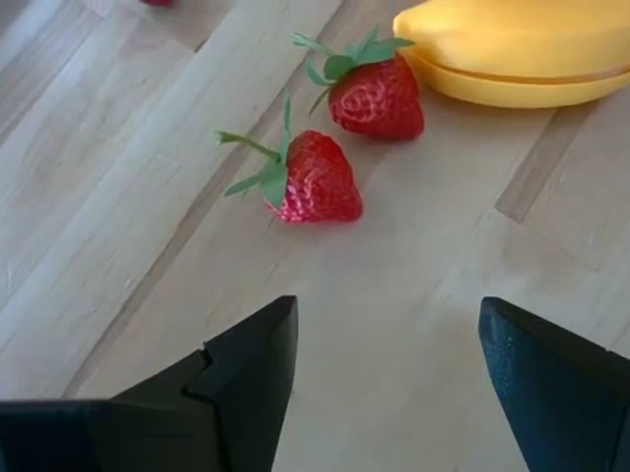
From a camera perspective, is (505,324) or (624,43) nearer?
(505,324)

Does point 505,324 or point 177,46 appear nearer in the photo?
point 505,324

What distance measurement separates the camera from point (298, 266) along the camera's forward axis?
6.24 inches

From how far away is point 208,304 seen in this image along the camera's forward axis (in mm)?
161

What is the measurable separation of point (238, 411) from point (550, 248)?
0.128 m

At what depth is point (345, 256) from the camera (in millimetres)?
157

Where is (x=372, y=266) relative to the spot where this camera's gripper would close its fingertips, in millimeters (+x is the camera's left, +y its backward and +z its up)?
(-2, -47, 9)

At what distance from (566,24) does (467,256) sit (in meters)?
0.081

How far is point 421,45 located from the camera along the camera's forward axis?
0.467 ft

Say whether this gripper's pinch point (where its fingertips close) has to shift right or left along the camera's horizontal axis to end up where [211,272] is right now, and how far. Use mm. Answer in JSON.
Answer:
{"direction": "left", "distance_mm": 58}

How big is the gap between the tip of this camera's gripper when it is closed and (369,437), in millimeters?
63

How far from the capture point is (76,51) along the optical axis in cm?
18.4

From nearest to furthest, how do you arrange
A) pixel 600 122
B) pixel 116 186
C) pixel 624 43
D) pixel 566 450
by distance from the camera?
pixel 566 450 < pixel 624 43 < pixel 600 122 < pixel 116 186

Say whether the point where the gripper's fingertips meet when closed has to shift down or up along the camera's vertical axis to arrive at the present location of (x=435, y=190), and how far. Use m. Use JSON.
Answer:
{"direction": "up", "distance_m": 0.037}

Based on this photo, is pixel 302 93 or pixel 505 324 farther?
pixel 302 93

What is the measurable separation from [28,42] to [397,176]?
16.4 centimetres

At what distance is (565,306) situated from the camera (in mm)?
143

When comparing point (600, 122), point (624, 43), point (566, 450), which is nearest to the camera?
point (566, 450)

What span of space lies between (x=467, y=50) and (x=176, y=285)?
132 millimetres

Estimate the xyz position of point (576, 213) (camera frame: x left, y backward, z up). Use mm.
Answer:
(-96, -147, 8)

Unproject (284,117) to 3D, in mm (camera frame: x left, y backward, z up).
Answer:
(12, -168, 46)

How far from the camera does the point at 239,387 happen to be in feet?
0.218

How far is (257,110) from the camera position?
170 mm

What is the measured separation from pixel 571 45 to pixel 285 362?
128mm

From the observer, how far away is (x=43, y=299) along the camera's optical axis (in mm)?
171

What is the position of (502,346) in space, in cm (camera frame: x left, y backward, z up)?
(-4.1, -8.9, -2.4)

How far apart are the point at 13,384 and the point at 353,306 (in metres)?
0.131
